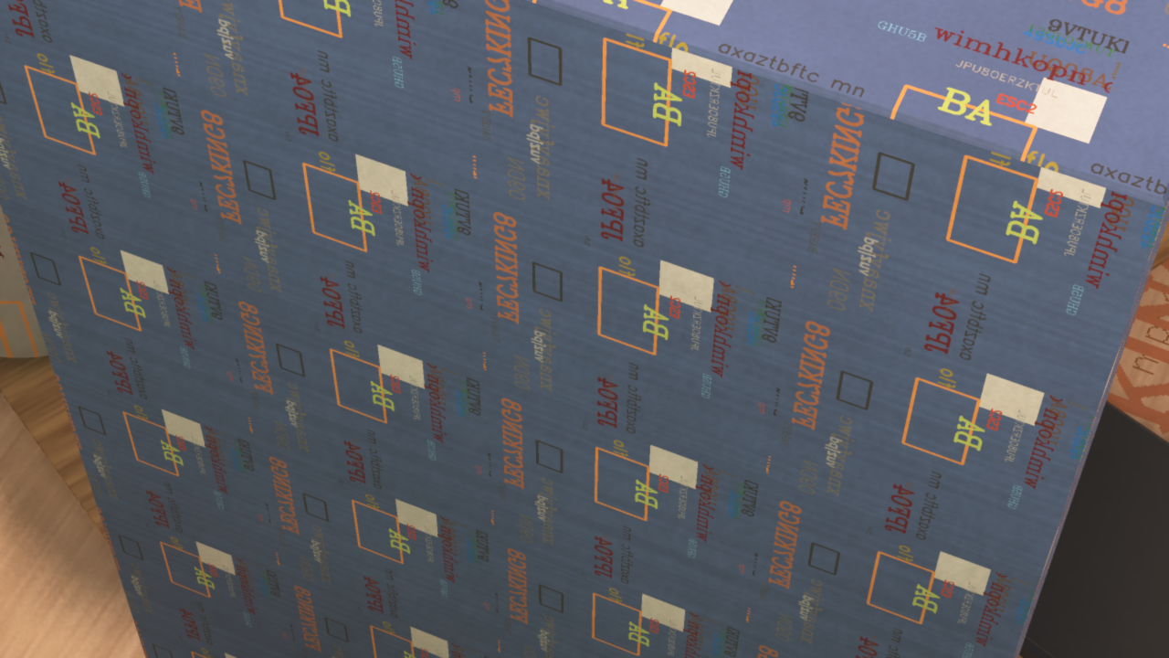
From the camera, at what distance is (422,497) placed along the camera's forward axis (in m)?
0.427

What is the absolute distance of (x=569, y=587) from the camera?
431mm

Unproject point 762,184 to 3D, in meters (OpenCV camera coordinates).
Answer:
(0.024, -0.020, 0.316)

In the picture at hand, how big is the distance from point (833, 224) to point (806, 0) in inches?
1.24

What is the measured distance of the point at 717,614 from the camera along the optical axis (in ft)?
1.362

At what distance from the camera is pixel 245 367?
0.417 metres

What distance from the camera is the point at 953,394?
335 millimetres

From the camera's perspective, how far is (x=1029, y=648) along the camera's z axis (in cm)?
55.8

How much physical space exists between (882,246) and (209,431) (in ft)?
0.569

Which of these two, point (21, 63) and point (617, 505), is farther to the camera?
point (617, 505)

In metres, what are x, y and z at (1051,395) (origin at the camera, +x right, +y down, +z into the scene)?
(0.066, 0.009, 0.325)

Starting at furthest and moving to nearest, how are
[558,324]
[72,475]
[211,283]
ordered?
[72,475]
[211,283]
[558,324]

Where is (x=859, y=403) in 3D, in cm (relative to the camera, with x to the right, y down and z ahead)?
(4.2, 1.1, 34.6)

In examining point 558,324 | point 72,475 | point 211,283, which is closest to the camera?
point 558,324

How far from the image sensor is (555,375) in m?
0.375

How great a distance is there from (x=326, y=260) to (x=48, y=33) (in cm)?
5.7

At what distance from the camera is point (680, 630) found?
0.426m

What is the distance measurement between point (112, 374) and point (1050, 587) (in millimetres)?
247

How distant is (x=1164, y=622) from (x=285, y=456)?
0.239 meters

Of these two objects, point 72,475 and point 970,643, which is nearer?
point 970,643

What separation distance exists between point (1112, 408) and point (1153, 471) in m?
0.021

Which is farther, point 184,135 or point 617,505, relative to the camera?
point 617,505

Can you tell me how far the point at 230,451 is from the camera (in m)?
0.446
